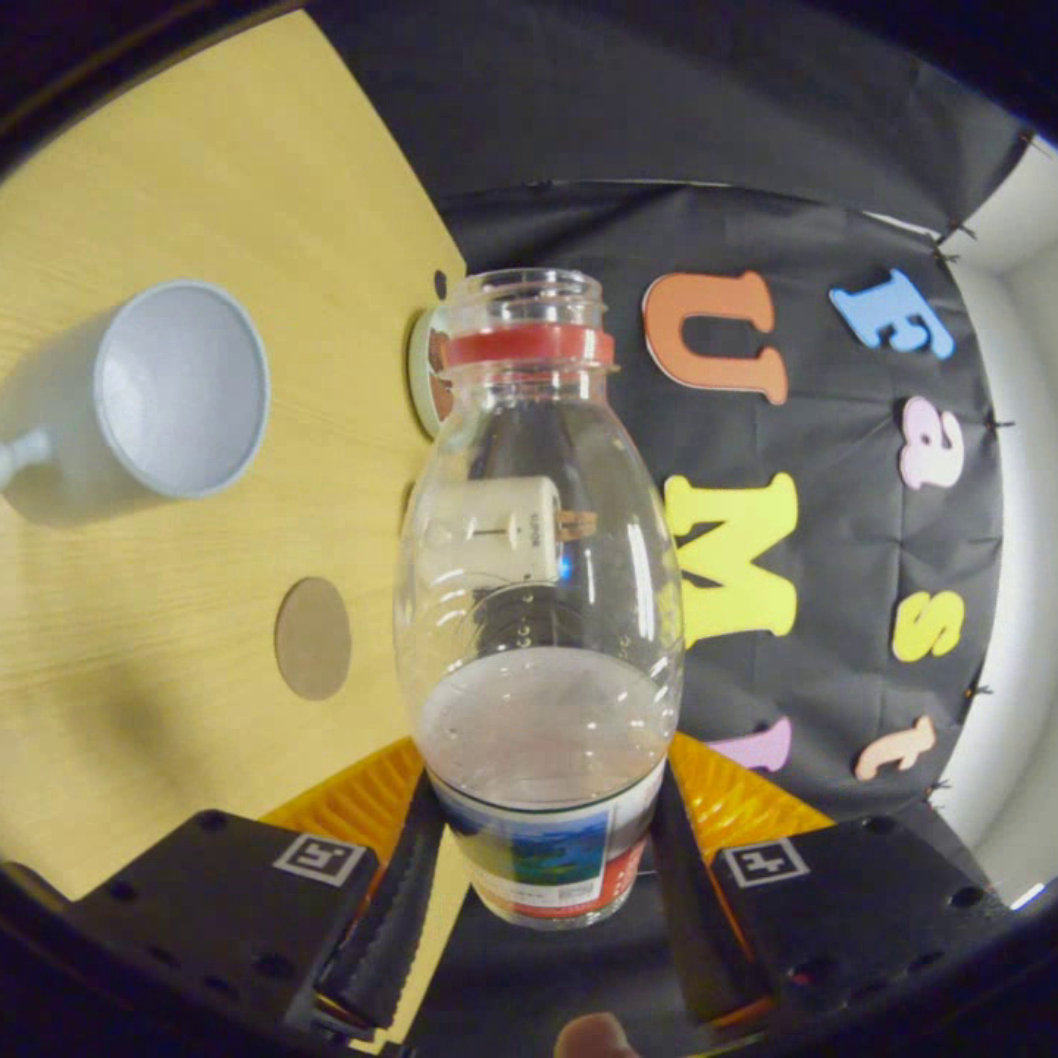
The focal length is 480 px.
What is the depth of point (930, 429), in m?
0.874
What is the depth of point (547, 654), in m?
0.084
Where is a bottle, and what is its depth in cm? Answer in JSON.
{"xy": [537, 578], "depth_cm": 8.2}
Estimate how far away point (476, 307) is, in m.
0.083
